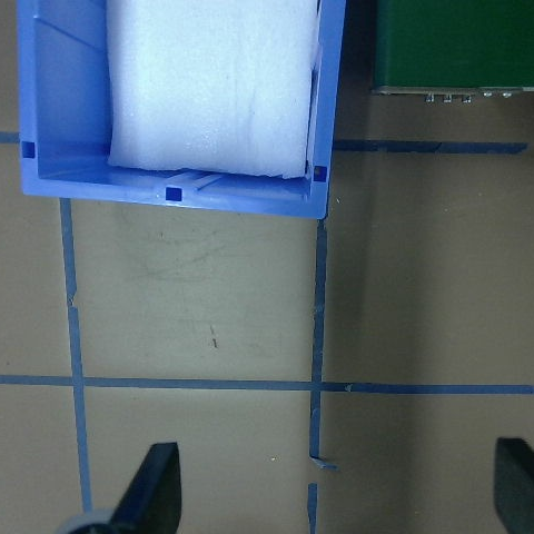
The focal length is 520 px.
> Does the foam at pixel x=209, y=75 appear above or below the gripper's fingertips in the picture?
Above
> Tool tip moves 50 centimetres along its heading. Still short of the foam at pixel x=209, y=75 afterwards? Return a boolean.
False
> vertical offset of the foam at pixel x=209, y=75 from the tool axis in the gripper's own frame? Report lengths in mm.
up: 185
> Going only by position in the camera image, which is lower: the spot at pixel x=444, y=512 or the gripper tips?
The spot at pixel x=444, y=512
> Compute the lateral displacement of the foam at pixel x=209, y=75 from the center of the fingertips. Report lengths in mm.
left: 83
